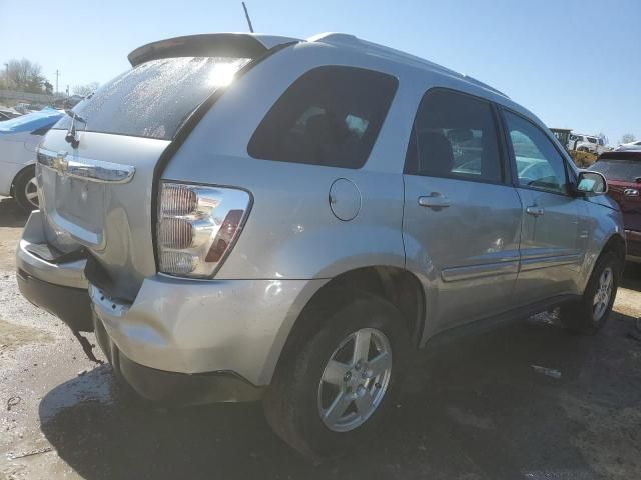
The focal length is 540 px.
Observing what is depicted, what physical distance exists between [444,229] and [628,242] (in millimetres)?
4942

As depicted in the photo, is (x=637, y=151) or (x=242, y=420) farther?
(x=637, y=151)

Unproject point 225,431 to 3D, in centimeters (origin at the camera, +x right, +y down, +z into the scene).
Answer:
(-48, 98, 277)

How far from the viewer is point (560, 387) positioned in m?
3.67

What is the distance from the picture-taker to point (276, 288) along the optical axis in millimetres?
2037

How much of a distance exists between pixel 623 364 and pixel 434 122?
2.71 m

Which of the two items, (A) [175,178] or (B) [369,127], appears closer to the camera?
(A) [175,178]

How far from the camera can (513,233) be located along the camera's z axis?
10.7 feet

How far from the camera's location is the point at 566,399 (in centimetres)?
349

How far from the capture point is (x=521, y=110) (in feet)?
12.2

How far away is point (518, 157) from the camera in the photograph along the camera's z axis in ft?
11.5

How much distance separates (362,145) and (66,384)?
2.19m

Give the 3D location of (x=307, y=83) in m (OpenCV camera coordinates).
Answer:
(-0.05, -0.67, 2.31)

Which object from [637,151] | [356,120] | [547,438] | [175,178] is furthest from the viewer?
[637,151]

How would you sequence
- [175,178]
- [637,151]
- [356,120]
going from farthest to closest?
[637,151] → [356,120] → [175,178]

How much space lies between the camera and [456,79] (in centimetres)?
311

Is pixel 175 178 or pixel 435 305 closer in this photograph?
pixel 175 178

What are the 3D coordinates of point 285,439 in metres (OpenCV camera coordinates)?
(-0.15, 0.87, 2.36)

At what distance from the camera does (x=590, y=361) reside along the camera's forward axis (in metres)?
4.22

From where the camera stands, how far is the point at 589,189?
401cm

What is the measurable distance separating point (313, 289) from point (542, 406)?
2028 mm

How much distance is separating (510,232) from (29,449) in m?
2.77

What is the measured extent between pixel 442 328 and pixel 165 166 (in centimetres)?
177
